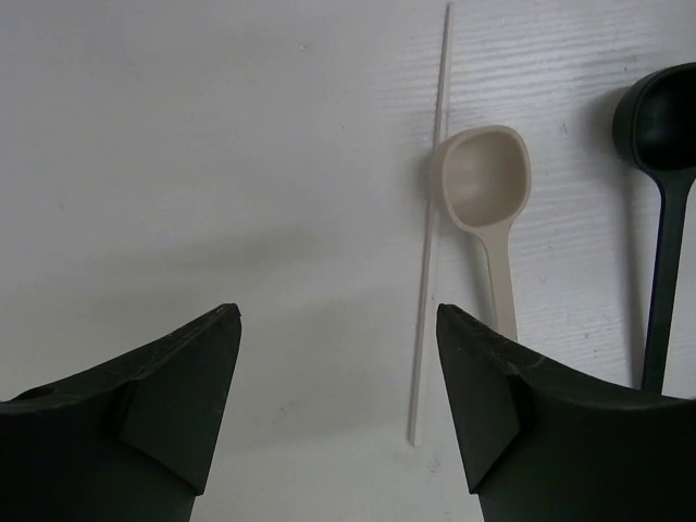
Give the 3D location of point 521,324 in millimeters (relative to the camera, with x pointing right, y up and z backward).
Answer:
(92, -31, -230)

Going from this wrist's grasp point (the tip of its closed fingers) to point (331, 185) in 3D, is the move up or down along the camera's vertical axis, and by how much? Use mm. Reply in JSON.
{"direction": "up", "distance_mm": 58}

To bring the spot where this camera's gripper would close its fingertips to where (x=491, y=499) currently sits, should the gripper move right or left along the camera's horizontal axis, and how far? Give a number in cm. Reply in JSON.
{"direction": "right", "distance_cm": 3.7}

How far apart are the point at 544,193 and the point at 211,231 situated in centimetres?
17.4

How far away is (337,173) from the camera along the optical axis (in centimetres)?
21.8

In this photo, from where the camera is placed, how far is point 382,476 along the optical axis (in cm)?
25.2

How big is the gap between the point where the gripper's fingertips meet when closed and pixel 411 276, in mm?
87

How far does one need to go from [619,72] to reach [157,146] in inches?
9.13

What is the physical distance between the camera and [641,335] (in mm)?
229

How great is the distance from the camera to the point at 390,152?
0.214 metres

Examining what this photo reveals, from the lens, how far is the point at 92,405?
0.222 feet

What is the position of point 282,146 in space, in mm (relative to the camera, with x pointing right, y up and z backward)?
(-35, 61, -216)

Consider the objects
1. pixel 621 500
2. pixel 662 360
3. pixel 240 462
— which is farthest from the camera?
pixel 240 462

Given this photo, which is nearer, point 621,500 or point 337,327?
point 621,500

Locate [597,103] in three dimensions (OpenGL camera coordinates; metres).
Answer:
(0.121, 0.080, -0.206)

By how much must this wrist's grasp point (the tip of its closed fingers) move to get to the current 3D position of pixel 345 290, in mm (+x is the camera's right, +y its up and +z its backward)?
(3, 3, -80)

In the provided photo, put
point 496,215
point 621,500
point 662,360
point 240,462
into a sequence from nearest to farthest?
1. point 621,500
2. point 496,215
3. point 662,360
4. point 240,462

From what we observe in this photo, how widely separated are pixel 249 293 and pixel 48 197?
0.119 metres

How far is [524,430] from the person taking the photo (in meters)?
0.074

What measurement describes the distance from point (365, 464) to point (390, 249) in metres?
0.130

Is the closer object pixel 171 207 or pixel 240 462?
pixel 171 207

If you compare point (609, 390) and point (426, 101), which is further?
point (426, 101)

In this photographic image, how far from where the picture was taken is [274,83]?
210mm

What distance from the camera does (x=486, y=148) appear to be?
0.200 m

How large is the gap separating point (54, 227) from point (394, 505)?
0.825 feet

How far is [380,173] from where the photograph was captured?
217mm

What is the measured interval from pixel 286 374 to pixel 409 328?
7.4 centimetres
